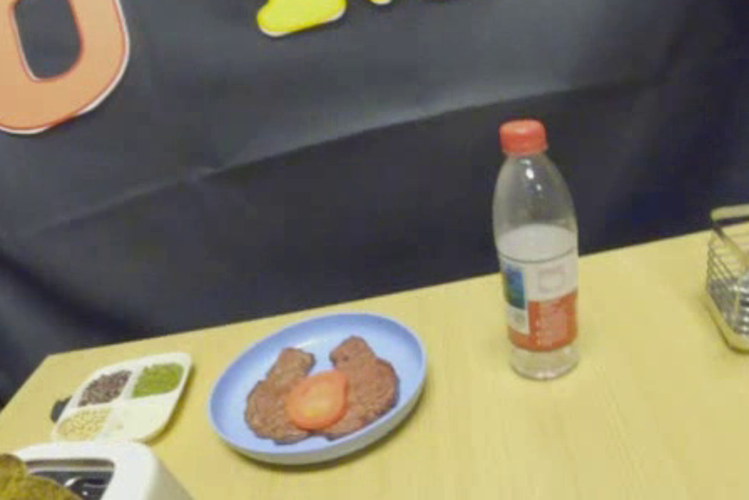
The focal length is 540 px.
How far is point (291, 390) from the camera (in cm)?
49.6
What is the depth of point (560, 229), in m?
0.369
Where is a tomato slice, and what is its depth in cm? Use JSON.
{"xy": [315, 405], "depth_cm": 46.0}
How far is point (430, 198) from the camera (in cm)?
70.8
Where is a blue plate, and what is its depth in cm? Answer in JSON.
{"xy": [315, 333], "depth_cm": 59.3}
